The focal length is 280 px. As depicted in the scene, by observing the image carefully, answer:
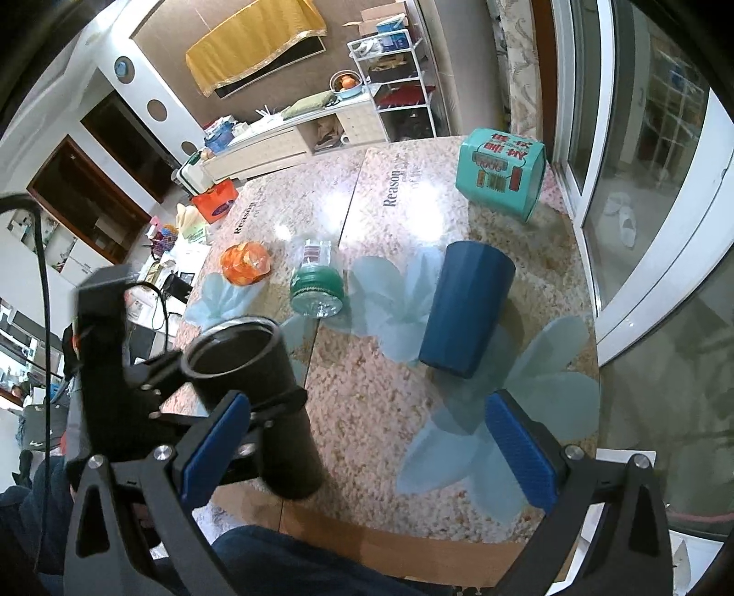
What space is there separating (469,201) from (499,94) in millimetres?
1462

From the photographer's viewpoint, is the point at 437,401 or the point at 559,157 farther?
the point at 559,157

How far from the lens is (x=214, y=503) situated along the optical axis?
0.28 meters

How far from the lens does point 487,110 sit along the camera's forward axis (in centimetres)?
119.1

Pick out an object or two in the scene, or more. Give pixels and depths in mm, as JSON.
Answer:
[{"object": "teal box", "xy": [503, 172], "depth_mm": 259}, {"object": "speckled table", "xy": [367, 413], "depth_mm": 286}, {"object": "orange jar", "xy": [246, 264], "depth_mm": 378}, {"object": "blue cup", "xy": [468, 307], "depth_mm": 233}, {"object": "green cap", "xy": [317, 284], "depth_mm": 303}]

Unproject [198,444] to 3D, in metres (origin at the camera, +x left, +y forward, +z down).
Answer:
(0.055, 0.071, 0.043)

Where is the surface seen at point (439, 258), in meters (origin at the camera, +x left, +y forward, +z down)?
(-0.088, 0.338, -0.067)

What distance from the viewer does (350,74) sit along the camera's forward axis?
1.34m

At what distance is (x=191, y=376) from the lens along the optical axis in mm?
148

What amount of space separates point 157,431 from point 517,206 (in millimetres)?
397

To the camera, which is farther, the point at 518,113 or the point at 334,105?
the point at 334,105

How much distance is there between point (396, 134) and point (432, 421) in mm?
1888

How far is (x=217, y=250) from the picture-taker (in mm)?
520

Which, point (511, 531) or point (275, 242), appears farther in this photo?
point (275, 242)

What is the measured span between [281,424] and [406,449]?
0.14 metres

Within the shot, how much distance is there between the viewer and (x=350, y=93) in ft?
4.58

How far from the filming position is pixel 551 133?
3.513 ft

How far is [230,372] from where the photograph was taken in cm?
15.1
